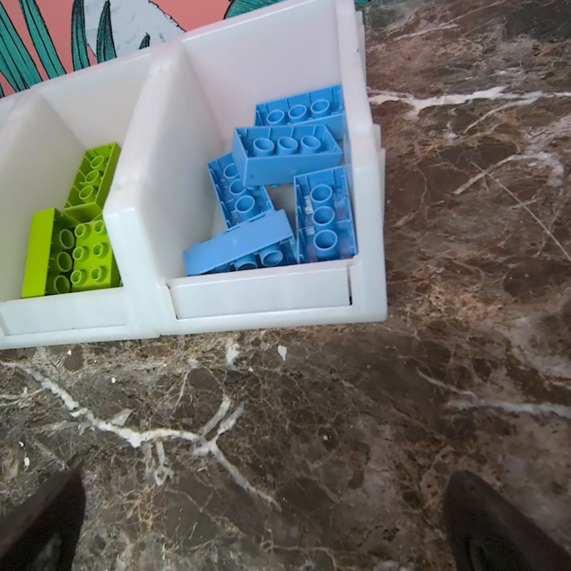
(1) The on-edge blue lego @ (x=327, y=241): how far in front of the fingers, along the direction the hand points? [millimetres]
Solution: 129mm
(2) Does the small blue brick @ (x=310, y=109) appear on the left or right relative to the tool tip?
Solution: Right
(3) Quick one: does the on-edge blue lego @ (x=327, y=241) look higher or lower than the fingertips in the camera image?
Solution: Higher
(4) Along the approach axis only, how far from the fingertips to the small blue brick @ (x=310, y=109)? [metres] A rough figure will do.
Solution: 0.22m
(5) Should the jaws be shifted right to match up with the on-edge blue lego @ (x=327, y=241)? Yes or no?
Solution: Yes
